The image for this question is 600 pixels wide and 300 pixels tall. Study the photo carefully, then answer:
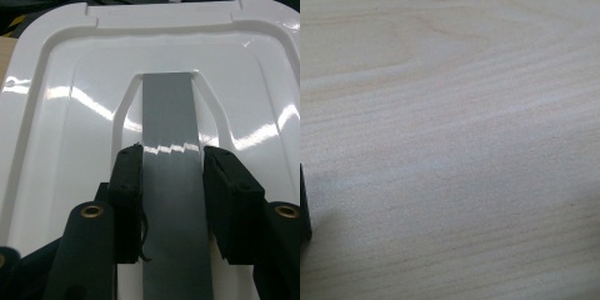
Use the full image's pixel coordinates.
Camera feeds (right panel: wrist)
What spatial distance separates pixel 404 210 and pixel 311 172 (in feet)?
0.109

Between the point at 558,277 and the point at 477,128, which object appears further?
the point at 477,128

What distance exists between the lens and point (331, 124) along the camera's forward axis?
0.114 meters

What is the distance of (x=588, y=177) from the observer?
10.7 centimetres

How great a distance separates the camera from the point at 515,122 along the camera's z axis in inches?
4.56

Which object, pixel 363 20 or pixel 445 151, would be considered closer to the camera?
pixel 445 151

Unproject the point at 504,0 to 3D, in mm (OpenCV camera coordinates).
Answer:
(23, -64, 144)

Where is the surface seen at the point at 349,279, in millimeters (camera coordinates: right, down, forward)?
(-28, 36, 91)

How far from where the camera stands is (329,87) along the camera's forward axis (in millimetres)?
121

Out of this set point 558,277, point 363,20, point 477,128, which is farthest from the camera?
point 363,20

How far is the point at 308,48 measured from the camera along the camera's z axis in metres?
0.130

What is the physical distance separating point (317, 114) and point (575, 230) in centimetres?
9.3

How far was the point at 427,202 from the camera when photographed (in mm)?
102

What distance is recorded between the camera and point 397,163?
4.24 inches

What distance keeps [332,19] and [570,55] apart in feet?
0.319

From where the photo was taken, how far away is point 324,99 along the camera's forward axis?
119 millimetres

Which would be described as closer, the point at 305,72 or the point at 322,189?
the point at 322,189

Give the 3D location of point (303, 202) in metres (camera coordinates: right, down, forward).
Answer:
(-0.037, 0.013, 0.081)

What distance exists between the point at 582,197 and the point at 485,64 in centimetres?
6.0

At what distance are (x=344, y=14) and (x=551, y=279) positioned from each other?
12.7 centimetres

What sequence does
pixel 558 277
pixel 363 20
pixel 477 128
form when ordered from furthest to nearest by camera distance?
1. pixel 363 20
2. pixel 477 128
3. pixel 558 277

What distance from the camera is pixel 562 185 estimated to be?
0.346 ft

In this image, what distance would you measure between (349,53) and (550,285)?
0.108 metres
